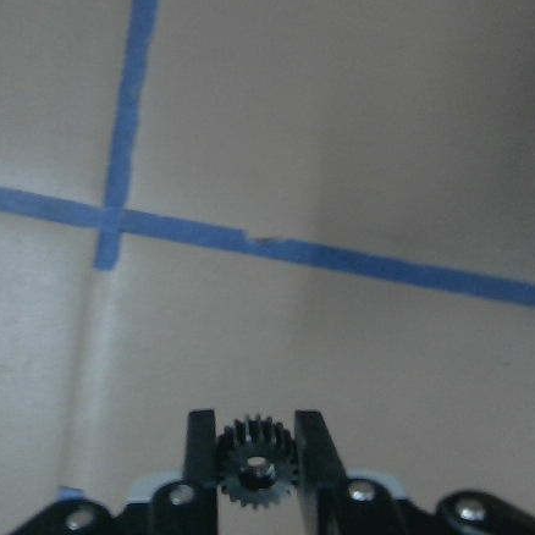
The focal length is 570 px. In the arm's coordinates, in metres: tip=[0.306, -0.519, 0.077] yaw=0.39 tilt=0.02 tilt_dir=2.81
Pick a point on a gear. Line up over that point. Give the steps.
Gear: pixel (257, 458)
Where the gripper would land: (244, 358)
Gap right in the picture ~ 0.000 m
Gap up in the picture ~ 0.008 m, after correcting for the viewing angle (in raw pixels, the point is below the landing spot)
Picture right, in the arm's axes = (cos(yaw), sin(yaw)) = (cos(0.39), sin(0.39)) = (0.925, 0.380)
Picture up, in the arm's axes = (-sin(yaw), cos(yaw)) = (-0.380, 0.925)
Move = gap right * picture right + gap up * picture up = 0.000 * (0.925, 0.380) + 0.008 * (-0.380, 0.925) = (-0.003, 0.007) m
Goal = tip + move = (0.306, -0.519) + (-0.003, 0.007) = (0.303, -0.512) m
Length of the move = sqrt((-0.003)**2 + 0.007**2) = 0.008 m
Lined up before the move (within 0.02 m)? 0.008 < 0.02, so yes
